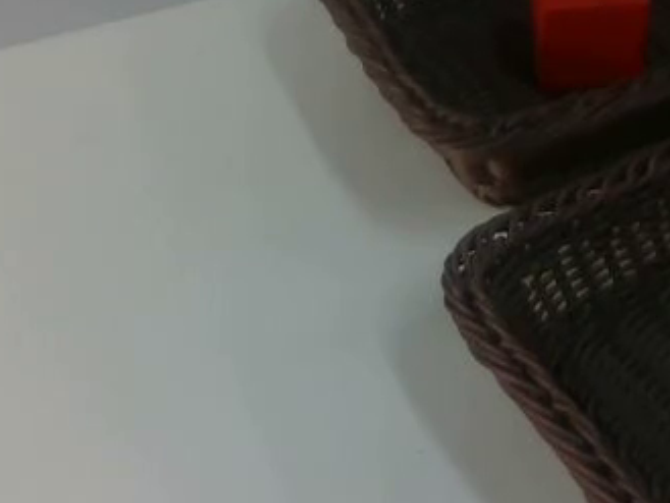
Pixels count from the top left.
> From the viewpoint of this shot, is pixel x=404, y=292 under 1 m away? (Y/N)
Y
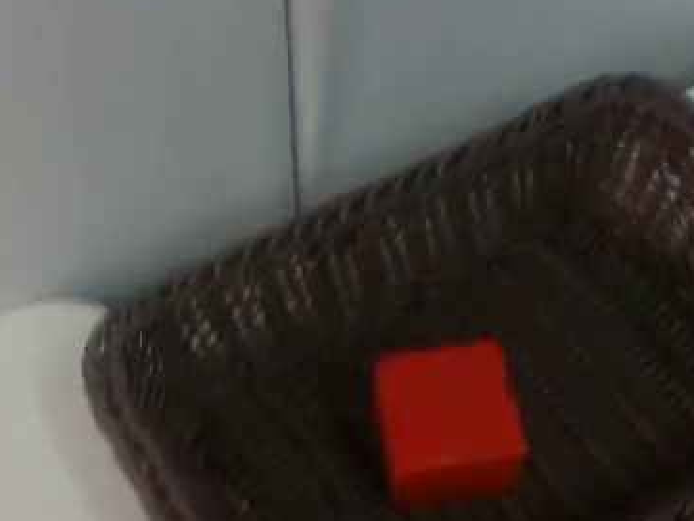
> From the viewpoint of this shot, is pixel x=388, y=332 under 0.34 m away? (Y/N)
N
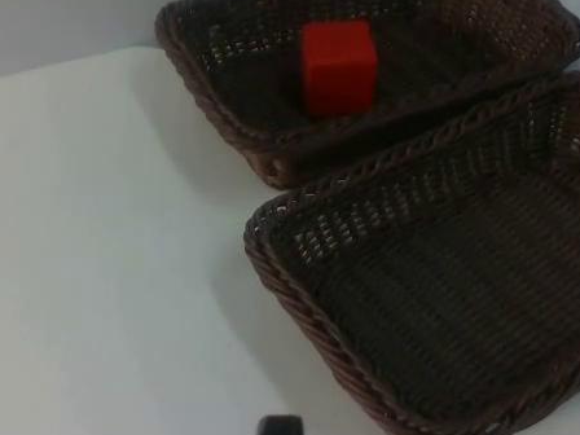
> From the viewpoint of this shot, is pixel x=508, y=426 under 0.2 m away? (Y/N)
N
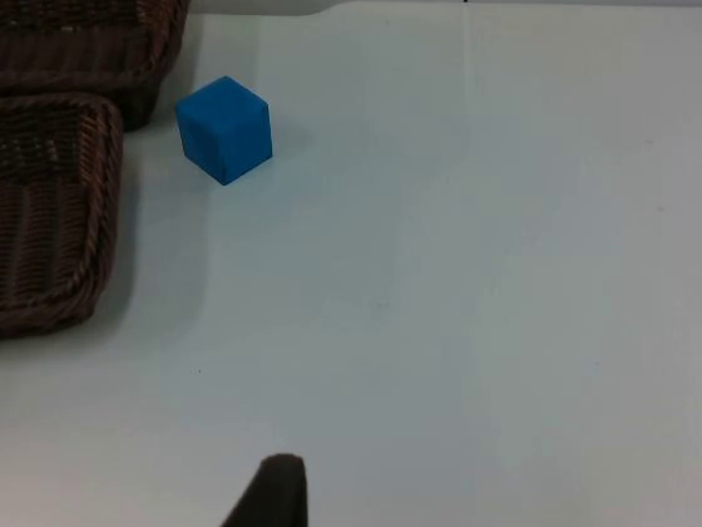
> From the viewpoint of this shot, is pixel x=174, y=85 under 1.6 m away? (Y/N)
Y
